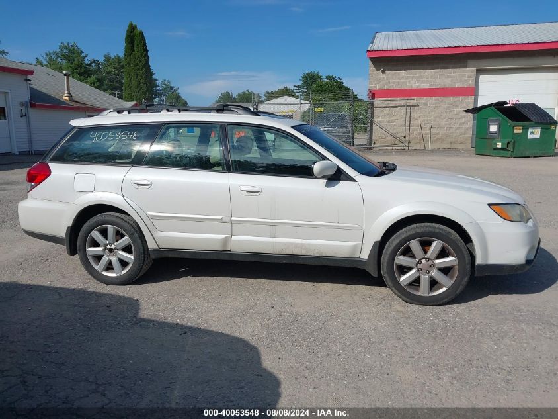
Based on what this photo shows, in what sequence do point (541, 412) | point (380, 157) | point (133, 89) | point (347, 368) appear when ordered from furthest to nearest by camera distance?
point (133, 89), point (380, 157), point (347, 368), point (541, 412)

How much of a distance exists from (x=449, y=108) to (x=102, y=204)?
2154 centimetres

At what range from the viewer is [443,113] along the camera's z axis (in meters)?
23.3

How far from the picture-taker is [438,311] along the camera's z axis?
13.8 ft

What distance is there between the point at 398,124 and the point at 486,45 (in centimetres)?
524

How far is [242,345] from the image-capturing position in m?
3.62

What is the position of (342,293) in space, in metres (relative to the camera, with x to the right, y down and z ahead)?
(0.63, 0.82, 4.66)

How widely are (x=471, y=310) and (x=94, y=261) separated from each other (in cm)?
367

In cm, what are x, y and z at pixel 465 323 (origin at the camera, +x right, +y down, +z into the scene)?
(155, 95, 395)

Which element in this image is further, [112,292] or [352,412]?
[112,292]

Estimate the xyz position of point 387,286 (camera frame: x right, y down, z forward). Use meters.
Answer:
(1.06, 0.76, 4.64)

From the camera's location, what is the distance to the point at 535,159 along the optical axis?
1748 centimetres

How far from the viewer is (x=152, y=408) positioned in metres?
2.86

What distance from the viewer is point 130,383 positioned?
10.2ft

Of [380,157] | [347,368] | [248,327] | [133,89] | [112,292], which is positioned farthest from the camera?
[133,89]

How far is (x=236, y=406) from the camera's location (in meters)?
2.87

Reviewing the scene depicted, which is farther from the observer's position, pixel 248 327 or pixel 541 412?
pixel 248 327

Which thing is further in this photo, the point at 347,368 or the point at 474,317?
the point at 474,317

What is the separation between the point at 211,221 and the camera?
15.1 ft

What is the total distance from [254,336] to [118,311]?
1.33 meters

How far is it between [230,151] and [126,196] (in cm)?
113

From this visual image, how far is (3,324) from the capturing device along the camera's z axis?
3972 mm

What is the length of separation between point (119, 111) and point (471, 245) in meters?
3.92
